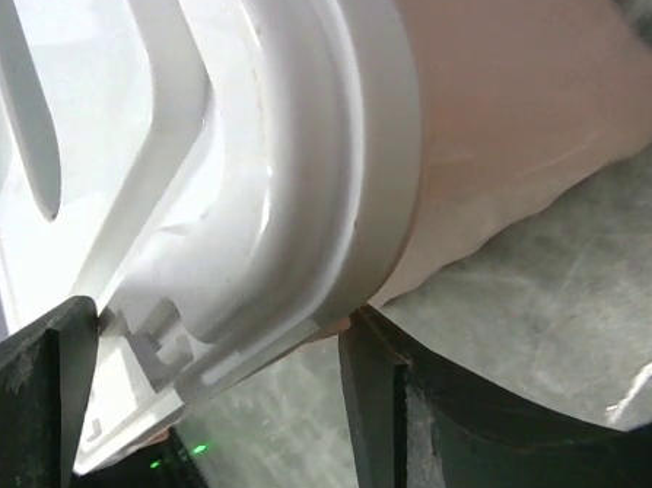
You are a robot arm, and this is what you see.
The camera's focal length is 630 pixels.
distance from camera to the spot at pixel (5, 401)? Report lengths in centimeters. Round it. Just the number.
9

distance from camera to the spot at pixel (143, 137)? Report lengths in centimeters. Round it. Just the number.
11

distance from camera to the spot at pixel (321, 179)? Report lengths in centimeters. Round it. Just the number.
9

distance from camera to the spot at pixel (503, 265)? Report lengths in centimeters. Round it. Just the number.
25

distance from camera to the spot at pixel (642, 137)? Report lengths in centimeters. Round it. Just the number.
19

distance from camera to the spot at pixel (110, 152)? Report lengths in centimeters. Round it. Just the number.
13

